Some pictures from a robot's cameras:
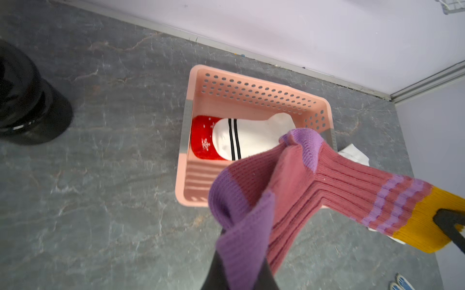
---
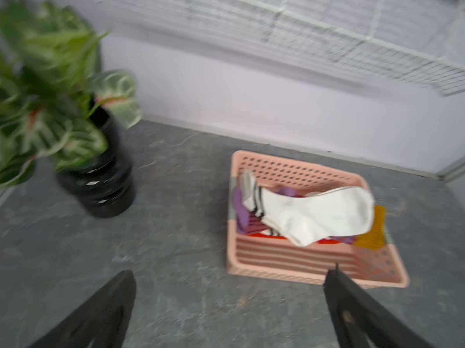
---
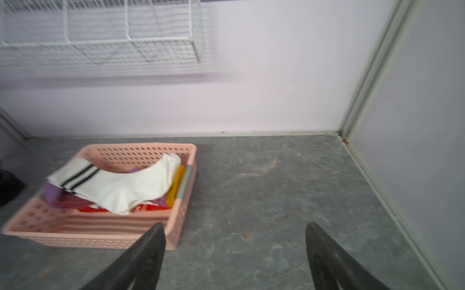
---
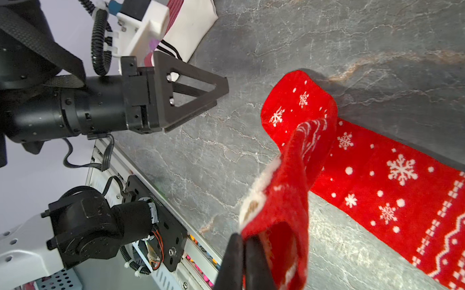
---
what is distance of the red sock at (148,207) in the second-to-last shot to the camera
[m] 0.376 metres
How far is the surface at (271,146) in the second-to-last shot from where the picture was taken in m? 0.536 metres
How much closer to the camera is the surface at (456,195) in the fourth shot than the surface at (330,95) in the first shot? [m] 0.322 metres
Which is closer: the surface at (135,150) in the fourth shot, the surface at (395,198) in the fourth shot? The surface at (395,198) in the fourth shot
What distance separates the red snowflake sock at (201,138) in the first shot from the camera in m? 0.303 metres
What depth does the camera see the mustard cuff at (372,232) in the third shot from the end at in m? 0.374 metres
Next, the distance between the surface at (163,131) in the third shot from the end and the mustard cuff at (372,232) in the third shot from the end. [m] 0.498 metres
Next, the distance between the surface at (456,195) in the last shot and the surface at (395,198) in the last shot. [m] 0.039 metres
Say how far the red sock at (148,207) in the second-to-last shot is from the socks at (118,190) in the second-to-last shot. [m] 0.074 metres
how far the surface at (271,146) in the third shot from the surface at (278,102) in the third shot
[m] 0.134 metres
